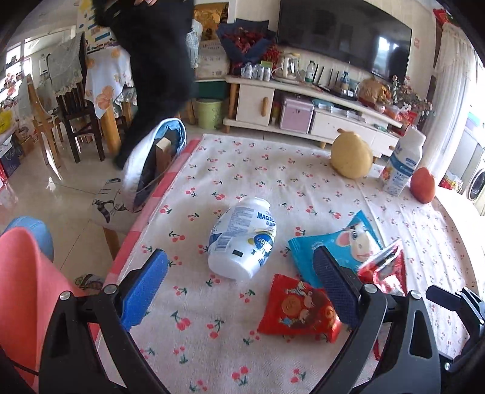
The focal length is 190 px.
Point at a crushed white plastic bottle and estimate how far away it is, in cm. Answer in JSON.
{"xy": [241, 238], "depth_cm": 15.4}
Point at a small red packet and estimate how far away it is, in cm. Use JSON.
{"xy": [297, 308], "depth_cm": 12.4}
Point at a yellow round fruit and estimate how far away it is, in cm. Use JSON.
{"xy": [351, 155], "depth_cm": 25.8}
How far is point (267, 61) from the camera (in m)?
1.102
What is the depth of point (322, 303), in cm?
11.7
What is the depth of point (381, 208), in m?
0.241
